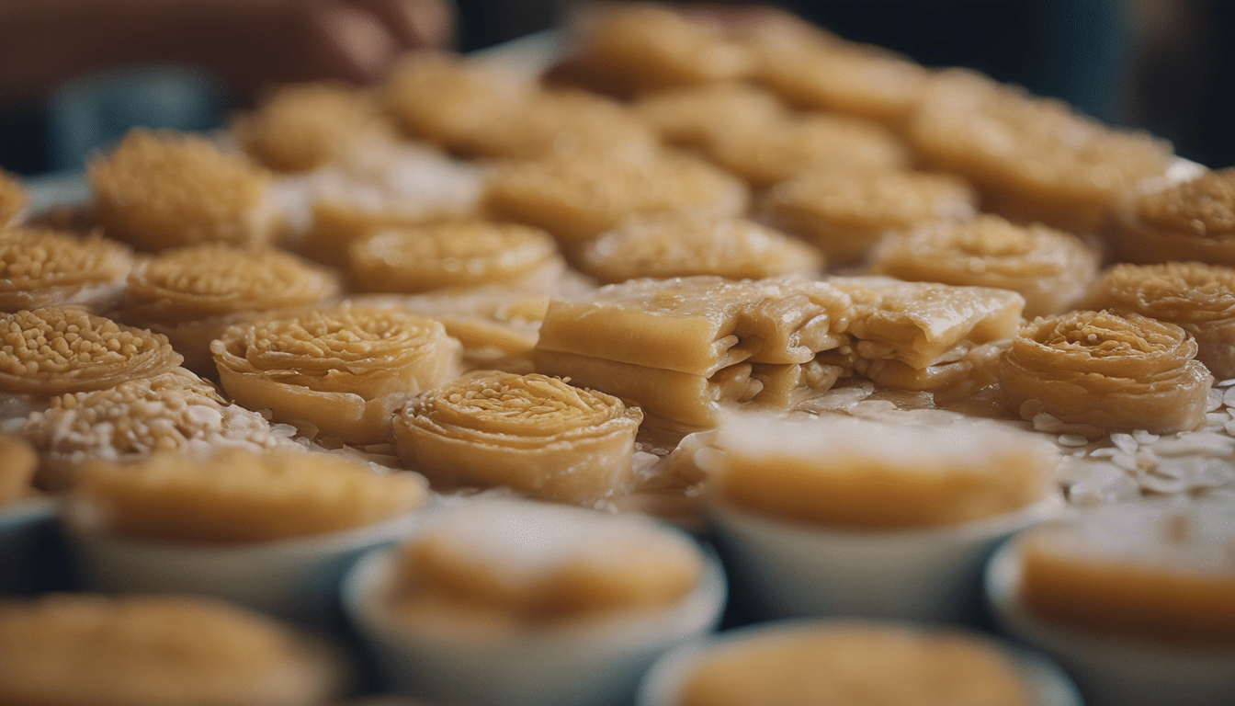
### what length is the baklava piece at (239, 497)
Measure in meters. Digits only.
0.064

### Work out how long the layered filo pastry at (698, 343) is. Measure in meters. Digits only.
0.070

### The white ceramic bowl at (236, 566), length end to end? Measure in meters. Digits only.
0.061

